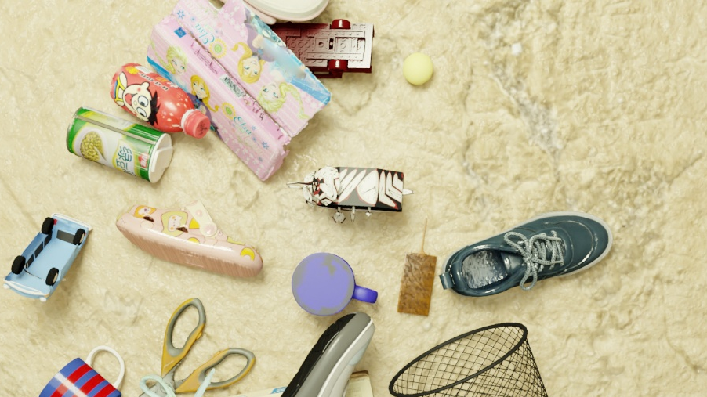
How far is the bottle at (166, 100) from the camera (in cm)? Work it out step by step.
Edge pixels: (114, 73), (205, 135)
Physical size across the view ~ 14.1 cm
Size in pixels = sqrt((205 - 114)**2 + (135 - 73)**2) = 110 px
Focal length ~ 720 px
Depth = focal length * physical size / size in pixels = 720 * 14.1 / 110 = 92.3 cm
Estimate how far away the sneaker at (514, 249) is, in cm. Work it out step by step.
Edge pixels: (442, 286), (609, 229)
Physical size across the view ~ 22.7 cm
Size in pixels = sqrt((609 - 442)**2 + (286 - 229)**2) = 176 px
Depth = focal length * physical size / size in pixels = 720 * 22.7 / 176 = 92.9 cm
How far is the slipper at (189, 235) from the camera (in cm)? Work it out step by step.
Edge pixels: (116, 222), (262, 257)
Physical size across the view ~ 19.8 cm
Size in pixels = sqrt((262 - 116)**2 + (257 - 222)**2) = 150 px
Depth = focal length * physical size / size in pixels = 720 * 19.8 / 150 = 95.0 cm
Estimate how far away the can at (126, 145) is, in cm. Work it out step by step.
Edge pixels: (69, 125), (170, 161)
Physical size across the view ~ 14.1 cm
Size in pixels = sqrt((170 - 69)**2 + (161 - 125)**2) = 107 px
Depth = focal length * physical size / size in pixels = 720 * 14.1 / 107 = 94.9 cm
